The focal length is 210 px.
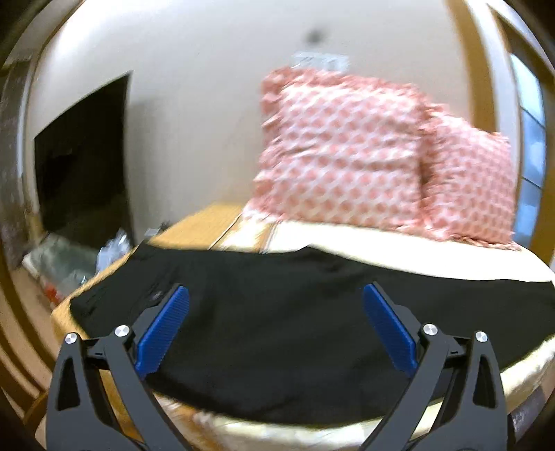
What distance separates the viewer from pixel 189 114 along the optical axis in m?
0.635

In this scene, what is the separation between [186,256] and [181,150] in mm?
550

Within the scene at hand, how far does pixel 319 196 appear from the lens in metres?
0.509

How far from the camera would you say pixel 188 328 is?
0.173 m

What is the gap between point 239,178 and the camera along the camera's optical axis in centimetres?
68.3

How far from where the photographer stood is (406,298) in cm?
23.4

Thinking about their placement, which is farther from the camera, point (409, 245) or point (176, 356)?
point (409, 245)

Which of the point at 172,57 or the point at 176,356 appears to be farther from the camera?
the point at 172,57

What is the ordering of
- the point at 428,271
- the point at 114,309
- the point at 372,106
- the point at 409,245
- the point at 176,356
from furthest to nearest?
the point at 372,106, the point at 409,245, the point at 428,271, the point at 114,309, the point at 176,356

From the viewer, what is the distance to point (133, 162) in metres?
0.725

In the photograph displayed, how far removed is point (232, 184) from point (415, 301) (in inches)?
24.43

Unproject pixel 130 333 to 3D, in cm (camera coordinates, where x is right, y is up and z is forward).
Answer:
(-5.6, -4.1, 6.0)

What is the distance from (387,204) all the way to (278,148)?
324mm

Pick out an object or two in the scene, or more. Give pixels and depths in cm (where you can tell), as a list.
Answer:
- dark screen [83, 167]
- cream-covered bed [451, 250]: 38.9 cm

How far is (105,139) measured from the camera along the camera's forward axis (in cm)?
51.3

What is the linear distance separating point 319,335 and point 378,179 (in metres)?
0.428

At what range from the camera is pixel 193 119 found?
2.100ft

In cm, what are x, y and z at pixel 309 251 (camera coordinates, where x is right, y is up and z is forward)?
(5.0, -3.7, 31.8)
